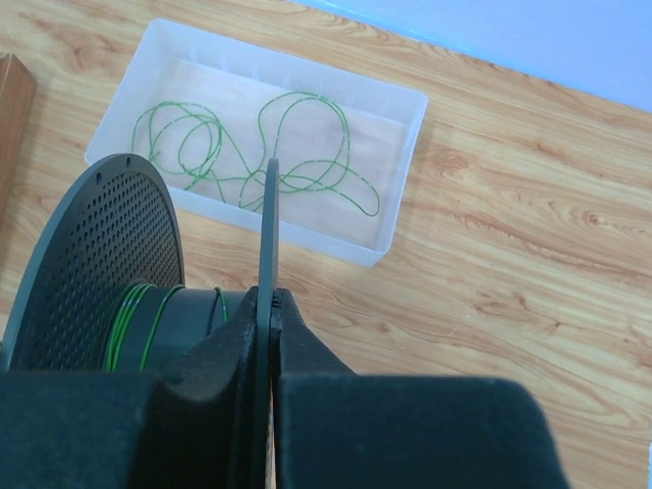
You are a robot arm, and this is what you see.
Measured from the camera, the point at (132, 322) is seventeen centimetres away.
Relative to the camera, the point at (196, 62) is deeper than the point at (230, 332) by thirty-eight centimetres.
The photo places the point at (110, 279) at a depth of sixteen centimetres.
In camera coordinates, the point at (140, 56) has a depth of forty-two centimetres.
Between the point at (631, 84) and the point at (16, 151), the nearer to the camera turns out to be the point at (16, 151).
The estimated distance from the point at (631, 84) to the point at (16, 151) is sixty-six centimetres.
